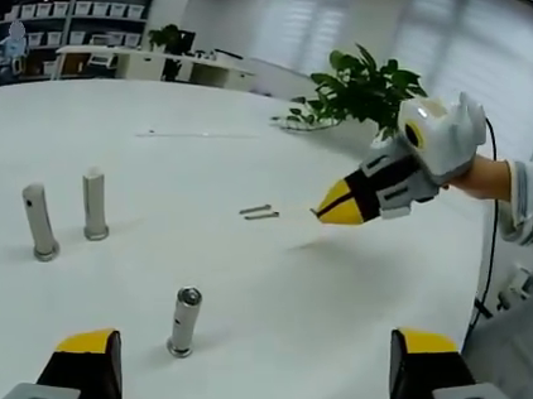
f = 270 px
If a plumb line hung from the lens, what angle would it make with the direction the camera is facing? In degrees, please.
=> 62
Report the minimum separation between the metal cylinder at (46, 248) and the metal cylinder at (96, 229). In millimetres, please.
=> 29
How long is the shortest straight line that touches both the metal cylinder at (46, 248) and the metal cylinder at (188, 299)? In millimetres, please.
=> 127
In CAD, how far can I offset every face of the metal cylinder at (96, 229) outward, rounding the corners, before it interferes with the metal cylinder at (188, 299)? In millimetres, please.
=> 120
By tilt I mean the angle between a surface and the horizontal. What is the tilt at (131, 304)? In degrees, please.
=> 0
